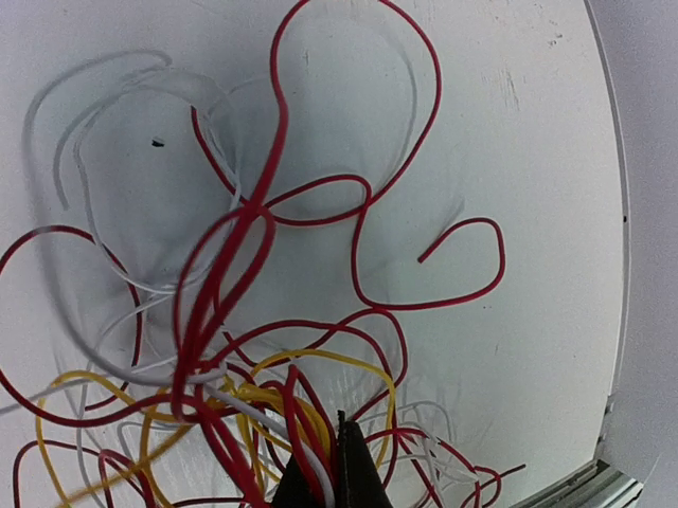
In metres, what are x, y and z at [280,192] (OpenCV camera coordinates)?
(-0.019, -0.023, 0.131)

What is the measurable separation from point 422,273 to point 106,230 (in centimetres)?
12.5

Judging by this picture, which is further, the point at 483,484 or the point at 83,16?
the point at 483,484

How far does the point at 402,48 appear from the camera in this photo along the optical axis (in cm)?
13.7

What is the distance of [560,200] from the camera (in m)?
0.16

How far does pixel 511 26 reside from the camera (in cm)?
15.1

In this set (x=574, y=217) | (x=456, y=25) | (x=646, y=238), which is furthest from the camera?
(x=646, y=238)

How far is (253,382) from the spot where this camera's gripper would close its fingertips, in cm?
4.1

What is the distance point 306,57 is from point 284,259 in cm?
8.0

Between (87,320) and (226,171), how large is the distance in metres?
0.08

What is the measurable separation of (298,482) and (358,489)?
0.50 inches

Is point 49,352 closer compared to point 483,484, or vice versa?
point 49,352

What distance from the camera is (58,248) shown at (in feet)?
0.37

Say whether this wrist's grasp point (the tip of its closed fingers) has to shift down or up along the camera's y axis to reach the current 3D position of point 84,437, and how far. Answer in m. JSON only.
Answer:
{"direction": "down", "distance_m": 0.026}

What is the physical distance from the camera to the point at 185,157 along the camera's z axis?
0.398 feet

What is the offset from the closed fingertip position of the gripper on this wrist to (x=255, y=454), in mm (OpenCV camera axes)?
(-28, 24, 29)

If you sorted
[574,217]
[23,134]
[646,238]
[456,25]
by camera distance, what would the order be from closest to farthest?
[23,134] → [456,25] → [574,217] → [646,238]

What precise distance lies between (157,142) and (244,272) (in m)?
0.06

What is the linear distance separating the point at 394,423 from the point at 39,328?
0.16 meters

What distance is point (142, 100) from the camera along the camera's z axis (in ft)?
0.38

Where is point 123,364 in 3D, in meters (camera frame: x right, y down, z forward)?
(-0.080, 0.042, 0.121)

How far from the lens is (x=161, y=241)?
122mm

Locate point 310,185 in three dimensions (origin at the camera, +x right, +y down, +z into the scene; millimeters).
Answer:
(-8, -26, 133)

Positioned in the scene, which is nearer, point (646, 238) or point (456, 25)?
point (456, 25)

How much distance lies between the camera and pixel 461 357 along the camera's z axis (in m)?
0.15

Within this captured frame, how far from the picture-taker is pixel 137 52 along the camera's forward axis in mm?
113

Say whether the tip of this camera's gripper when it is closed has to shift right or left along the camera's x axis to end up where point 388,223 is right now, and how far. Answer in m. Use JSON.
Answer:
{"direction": "right", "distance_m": 0.023}
